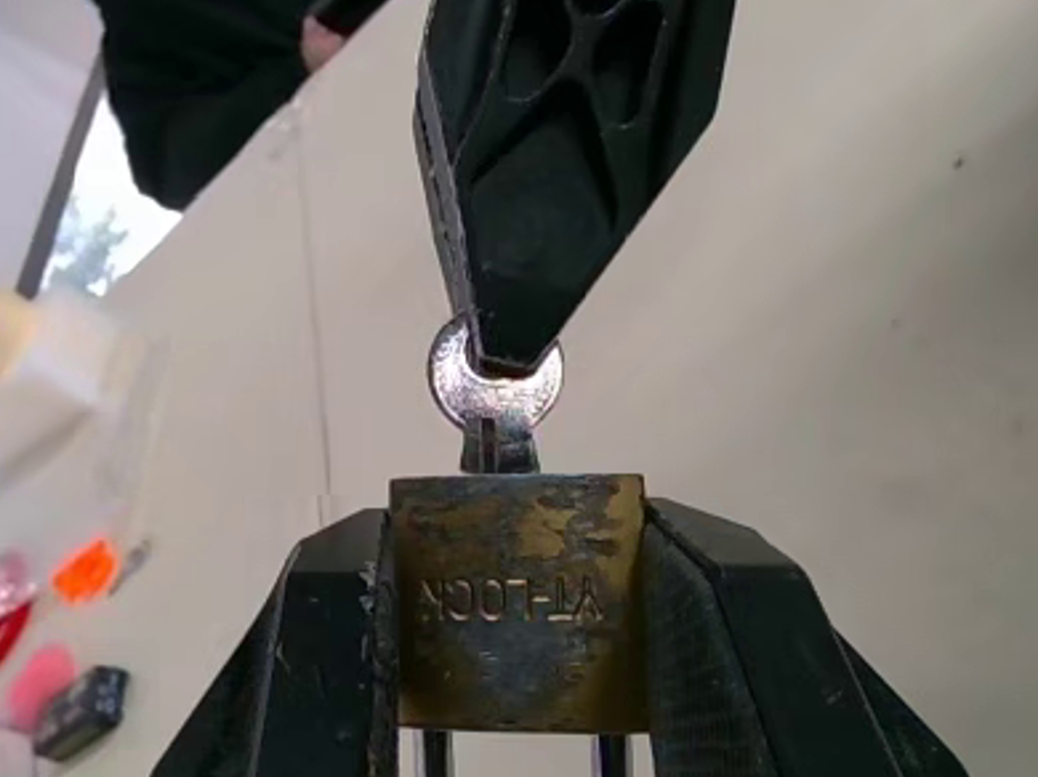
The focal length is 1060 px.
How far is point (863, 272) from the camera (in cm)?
26.2
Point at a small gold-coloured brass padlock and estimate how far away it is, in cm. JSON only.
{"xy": [517, 610], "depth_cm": 9.4}
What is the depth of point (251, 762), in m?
0.065
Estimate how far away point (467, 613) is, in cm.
9.5
